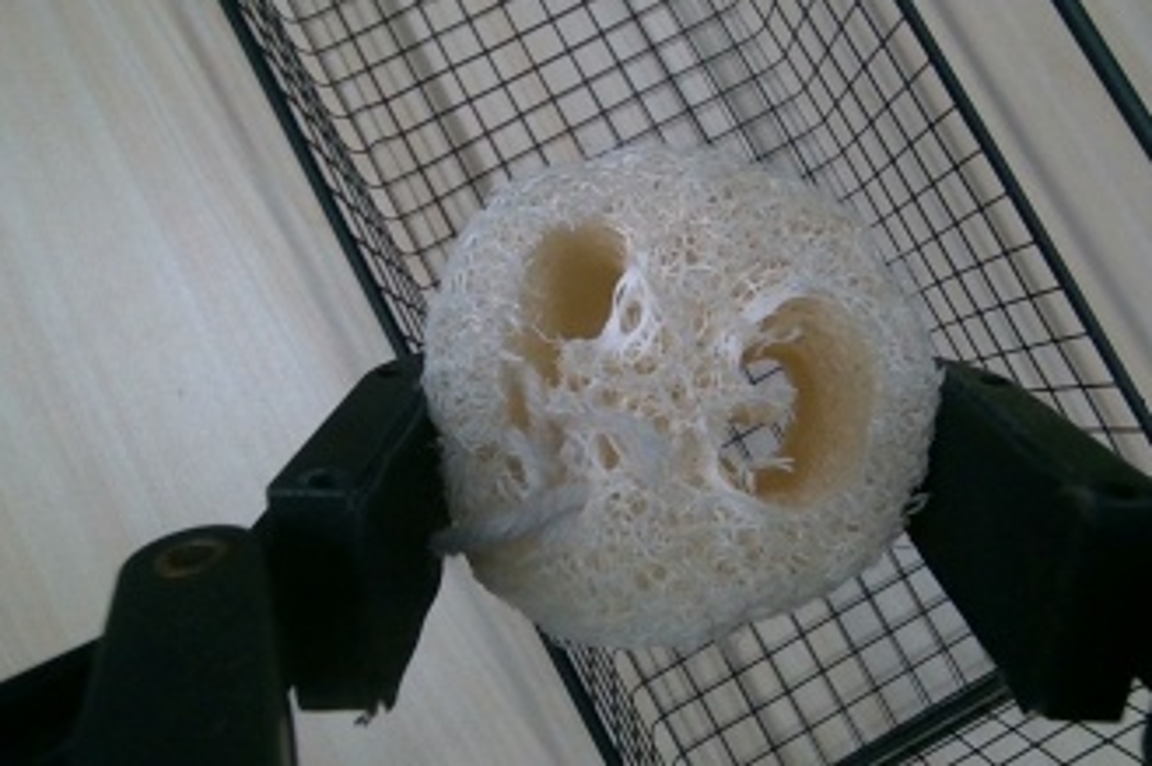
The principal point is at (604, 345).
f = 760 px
Relative to the camera, where is the pale round loofah sponge? Axes are x right, y down, z forward; units are centimetres.
Answer: (0.5, -0.8, 7.5)
